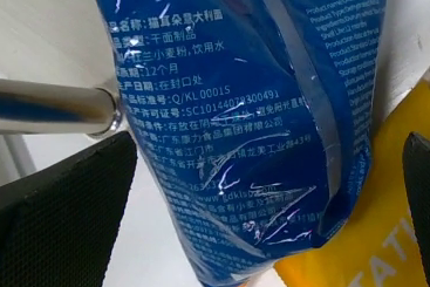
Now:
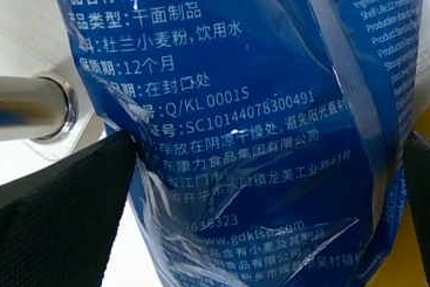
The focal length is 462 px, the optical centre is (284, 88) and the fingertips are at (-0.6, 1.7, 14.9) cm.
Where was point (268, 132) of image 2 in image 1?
[244, 117]
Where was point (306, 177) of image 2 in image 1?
[275, 152]
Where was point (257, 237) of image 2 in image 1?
[241, 196]
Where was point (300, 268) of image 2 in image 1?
[275, 223]
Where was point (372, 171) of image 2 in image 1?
[325, 150]
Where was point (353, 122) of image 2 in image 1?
[310, 113]
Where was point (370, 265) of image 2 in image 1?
[334, 226]
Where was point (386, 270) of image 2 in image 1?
[349, 233]
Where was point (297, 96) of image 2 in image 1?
[265, 93]
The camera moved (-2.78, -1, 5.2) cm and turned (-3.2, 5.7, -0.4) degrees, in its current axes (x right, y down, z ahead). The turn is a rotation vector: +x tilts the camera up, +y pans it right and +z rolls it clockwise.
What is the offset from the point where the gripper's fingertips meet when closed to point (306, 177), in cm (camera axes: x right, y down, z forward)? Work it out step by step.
Same point in image 1: (275, 152)
Lens distortion: small
With the camera's turn undone = (275, 152) rotated by (3.2, -5.7, 0.4) degrees = (229, 126)
Parallax in x = 229 − 306 = -77 px
Pixels from centre = 229 − 284 = -55 px
Depth = (focal length × move right − pixels from centre × move ahead) ÷ parallax = (462 × (-2.78) − (-55) × 5.2) ÷ (-77) = (-1284.36 − (-286)) ÷ (-77) = -998.36 ÷ (-77) = 13.0 cm
Right of the camera = (x − centre x) × depth ÷ focal length = (306 − 284) × 13.0 ÷ 462 = 0.6 cm
Down from the camera = (y − centre y) × depth ÷ focal length = (177 − 88) × 13.0 ÷ 462 = 2.5 cm
Offset = (right, down, depth) − fingertips = (0.6, 2.5, 13.0) − (-0.6, 1.7, 14.9) = (1.2, 0.8, -1.9) cm
Is that point where the fingertips would close? maybe
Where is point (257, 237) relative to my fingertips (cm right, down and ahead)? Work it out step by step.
Same point in image 1: (241, 196)
Lens distortion: small
With the camera's turn undone = (241, 196) rotated by (3.2, -5.7, 0.4) degrees = (194, 170)
Parallax in y = 170 − 237 = -67 px
Pixels from centre = 170 − 88 = 82 px
Depth = (focal length × move down − pixels from centre × move ahead) ÷ parallax = (462 × (-1) − 82 × 5.2) ÷ (-67) = (-462 − 426.4) ÷ (-67) = -888.4 ÷ (-67) = 13.3 cm
Right of the camera = (x − centre x) × depth ÷ focal length = (257 − 284) × 13.3 ÷ 462 = -0.8 cm
Down from the camera = (y − centre y) × depth ÷ focal length = (237 − 88) × 13.3 ÷ 462 = 4.3 cm
Offset = (right, down, depth) − fingertips = (-0.8, 4.3, 13.3) − (-0.6, 1.7, 14.9) = (-0.2, 2.6, -1.6) cm
Is that point where the fingertips would close? maybe
